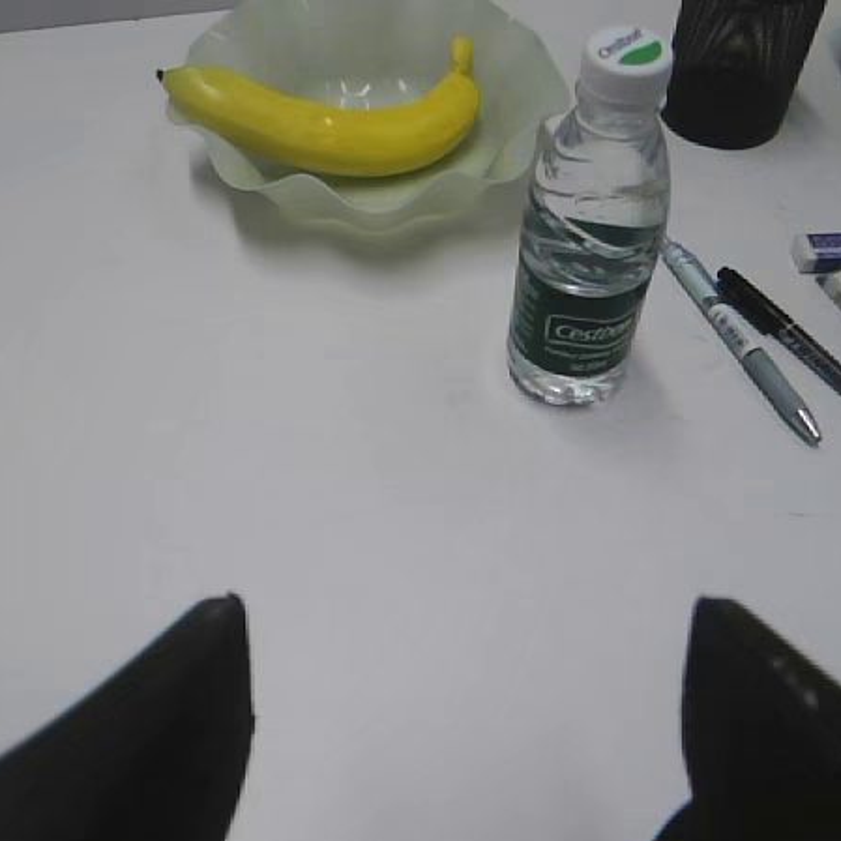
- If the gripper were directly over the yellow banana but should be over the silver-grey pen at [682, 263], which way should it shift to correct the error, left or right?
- Right
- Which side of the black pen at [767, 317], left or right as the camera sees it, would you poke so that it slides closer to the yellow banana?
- Right
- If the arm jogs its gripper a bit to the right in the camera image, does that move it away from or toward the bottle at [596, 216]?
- Toward
